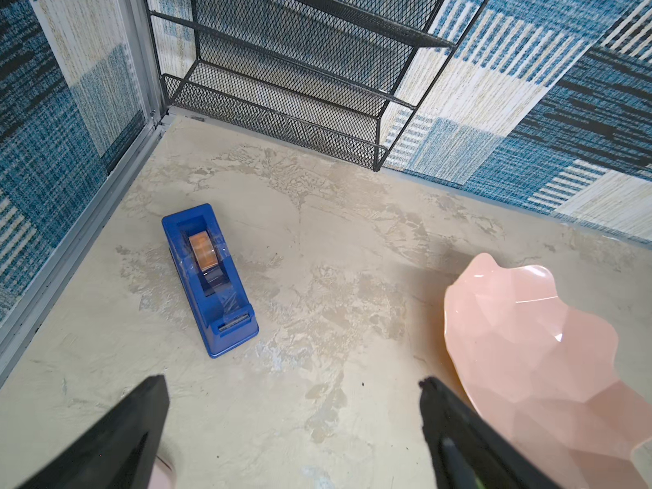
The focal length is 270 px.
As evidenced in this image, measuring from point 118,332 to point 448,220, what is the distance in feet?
1.748

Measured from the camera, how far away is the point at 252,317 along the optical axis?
0.274m

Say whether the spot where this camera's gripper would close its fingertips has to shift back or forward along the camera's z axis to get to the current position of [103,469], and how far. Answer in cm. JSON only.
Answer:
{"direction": "back", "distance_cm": 3.4}

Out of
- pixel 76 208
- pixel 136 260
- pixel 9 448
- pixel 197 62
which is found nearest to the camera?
pixel 9 448

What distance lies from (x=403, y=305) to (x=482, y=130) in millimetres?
339

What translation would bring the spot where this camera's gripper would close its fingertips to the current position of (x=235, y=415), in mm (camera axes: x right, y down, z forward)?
(-82, 117, 184)

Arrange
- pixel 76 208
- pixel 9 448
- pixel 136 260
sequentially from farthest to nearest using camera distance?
1. pixel 76 208
2. pixel 136 260
3. pixel 9 448

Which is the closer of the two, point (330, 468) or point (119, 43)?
point (330, 468)

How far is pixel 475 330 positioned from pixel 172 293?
0.408 metres

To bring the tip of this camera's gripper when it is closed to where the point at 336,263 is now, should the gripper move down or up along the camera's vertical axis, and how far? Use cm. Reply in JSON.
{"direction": "up", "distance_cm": 2.3}

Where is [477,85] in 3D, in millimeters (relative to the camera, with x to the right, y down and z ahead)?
(239, -239, 466)

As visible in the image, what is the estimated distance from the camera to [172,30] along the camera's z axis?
402 millimetres

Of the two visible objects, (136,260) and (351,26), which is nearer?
(136,260)

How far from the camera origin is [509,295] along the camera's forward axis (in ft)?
1.427

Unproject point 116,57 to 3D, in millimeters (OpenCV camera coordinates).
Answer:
(-320, -268, 374)

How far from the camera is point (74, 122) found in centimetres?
32.3

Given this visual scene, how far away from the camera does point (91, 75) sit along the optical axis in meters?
0.334

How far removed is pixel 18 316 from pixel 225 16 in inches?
18.15

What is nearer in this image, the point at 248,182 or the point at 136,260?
the point at 136,260

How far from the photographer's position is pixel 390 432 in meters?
0.321

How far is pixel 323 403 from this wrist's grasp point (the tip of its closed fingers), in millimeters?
248

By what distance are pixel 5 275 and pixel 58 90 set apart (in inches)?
8.42

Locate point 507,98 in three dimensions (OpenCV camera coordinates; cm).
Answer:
(29.1, -22.4, 48.0)

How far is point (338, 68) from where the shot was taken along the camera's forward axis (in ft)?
1.460

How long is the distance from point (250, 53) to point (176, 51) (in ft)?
0.437

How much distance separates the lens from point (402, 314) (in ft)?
1.316

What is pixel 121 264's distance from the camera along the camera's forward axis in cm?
31.2
